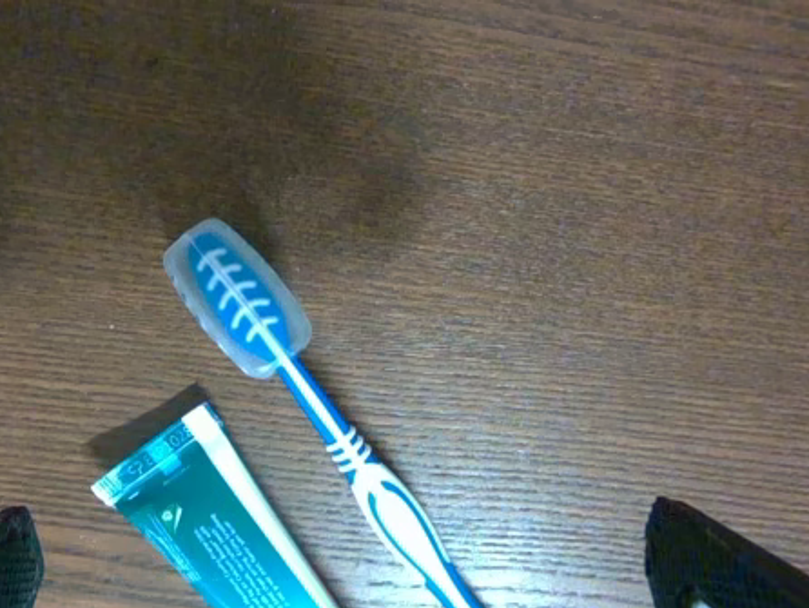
Query: Which half of the picture (right or left) would you mask so that the teal toothpaste tube disappears?
Result: Left.
Query: If you stood beside the camera facing the same way as the lens, which side is the teal toothpaste tube on, right or left?
Result: Left.
